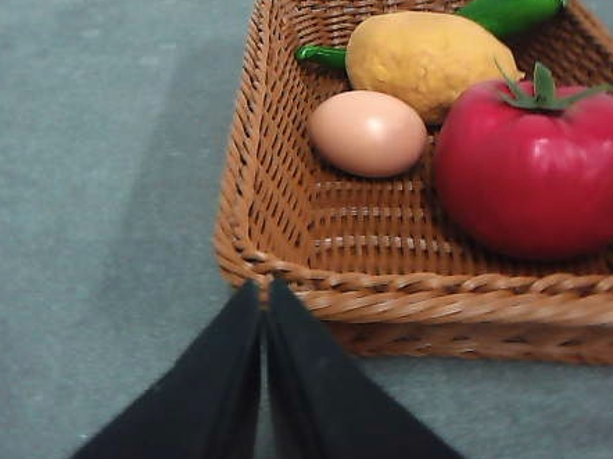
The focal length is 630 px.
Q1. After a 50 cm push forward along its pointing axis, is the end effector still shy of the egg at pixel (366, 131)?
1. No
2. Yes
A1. 1

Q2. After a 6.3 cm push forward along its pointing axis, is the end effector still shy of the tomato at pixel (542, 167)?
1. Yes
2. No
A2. 1

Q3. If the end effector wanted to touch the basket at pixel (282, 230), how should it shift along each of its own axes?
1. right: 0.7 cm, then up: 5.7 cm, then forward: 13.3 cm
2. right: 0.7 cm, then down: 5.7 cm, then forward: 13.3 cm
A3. 2

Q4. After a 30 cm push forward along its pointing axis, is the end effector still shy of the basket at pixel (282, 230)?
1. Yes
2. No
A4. 2

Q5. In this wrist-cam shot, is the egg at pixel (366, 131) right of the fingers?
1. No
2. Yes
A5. 2

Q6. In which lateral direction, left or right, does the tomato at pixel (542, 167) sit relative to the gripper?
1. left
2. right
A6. 2

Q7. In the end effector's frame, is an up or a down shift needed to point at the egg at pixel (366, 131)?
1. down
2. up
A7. 1

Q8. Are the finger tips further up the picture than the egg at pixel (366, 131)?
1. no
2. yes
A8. 1

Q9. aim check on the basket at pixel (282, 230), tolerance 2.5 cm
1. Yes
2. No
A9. 2

